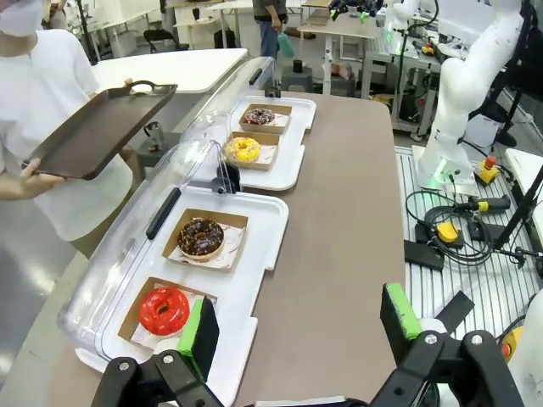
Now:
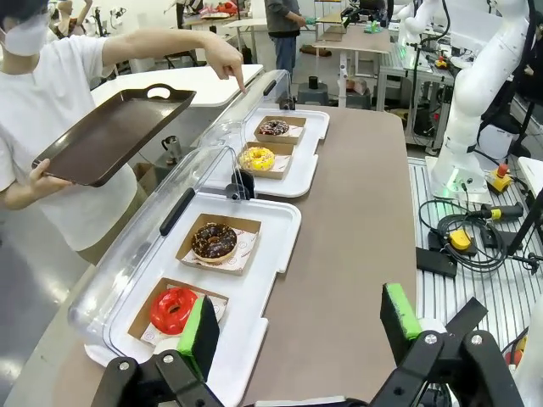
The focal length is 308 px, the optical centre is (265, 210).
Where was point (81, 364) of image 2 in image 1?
[73, 367]
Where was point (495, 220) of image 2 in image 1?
[482, 213]
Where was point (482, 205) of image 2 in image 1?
[469, 197]
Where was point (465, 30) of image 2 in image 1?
[453, 17]
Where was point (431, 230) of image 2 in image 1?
[418, 222]
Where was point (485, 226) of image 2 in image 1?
[472, 219]
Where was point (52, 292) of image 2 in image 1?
[37, 283]
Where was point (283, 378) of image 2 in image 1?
[275, 377]
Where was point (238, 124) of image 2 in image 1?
[224, 115]
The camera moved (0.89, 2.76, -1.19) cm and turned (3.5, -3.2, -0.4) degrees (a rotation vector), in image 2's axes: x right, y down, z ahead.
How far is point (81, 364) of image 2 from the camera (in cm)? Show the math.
Match in image 1: (73, 367)
Lens distortion: too large to triangulate
Estimated depth ≈ 42.8 cm
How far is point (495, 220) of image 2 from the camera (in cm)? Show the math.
Match in image 1: (482, 213)
Lens distortion: too large to triangulate
Estimated depth ≈ 76.6 cm
